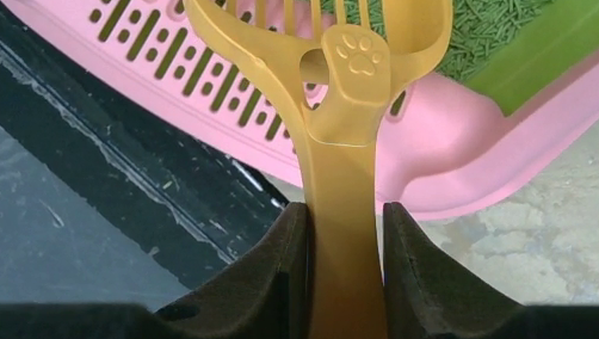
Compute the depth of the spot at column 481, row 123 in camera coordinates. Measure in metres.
Approximately 0.209 metres.
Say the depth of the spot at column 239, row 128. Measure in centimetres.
Approximately 22.8 centimetres.
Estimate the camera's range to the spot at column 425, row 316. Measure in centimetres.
Approximately 6.8 centimetres.
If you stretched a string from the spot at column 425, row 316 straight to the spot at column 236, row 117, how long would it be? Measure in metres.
Approximately 0.169 metres.
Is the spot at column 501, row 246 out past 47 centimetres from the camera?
No.
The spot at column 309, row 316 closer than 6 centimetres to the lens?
No.
